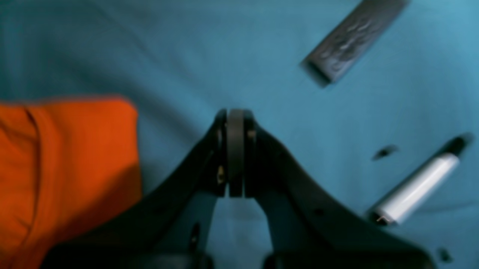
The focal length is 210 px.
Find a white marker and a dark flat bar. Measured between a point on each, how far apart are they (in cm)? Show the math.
White marker: pixel (415, 186), depth ≈ 21.0 cm
Dark flat bar: pixel (351, 37), depth ≈ 22.1 cm
Difference across the image ≈ 17.1 cm
Depth difference = 22.1 − 21.0 = 1.1 cm
Total distance = √(difference across the image² + depth difference²) = √(17.1² + 1.1²) = 17.1 cm
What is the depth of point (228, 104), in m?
0.206
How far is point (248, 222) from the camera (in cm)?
19.3
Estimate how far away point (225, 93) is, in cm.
20.7
